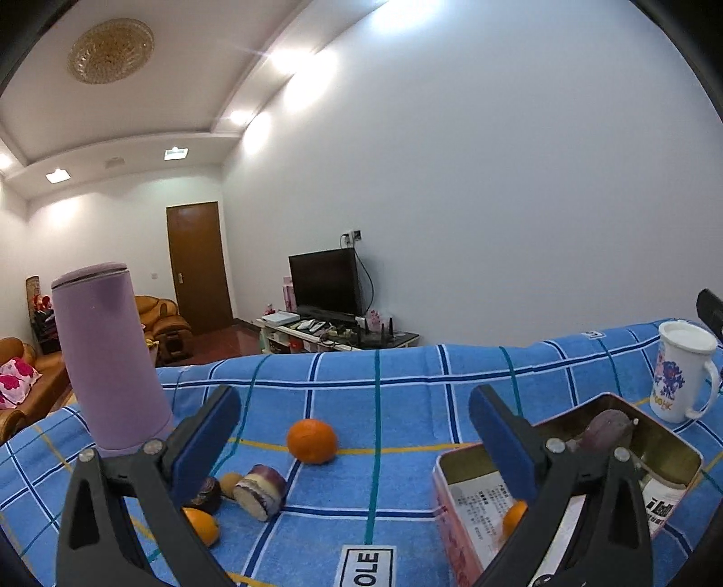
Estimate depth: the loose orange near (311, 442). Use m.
0.23 metres

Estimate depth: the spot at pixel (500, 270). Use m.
1.16 metres

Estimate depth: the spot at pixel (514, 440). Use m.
0.07 metres

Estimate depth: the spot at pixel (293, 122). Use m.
2.14 metres

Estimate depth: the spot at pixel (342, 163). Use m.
1.79 metres

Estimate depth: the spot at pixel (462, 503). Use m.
0.16 metres

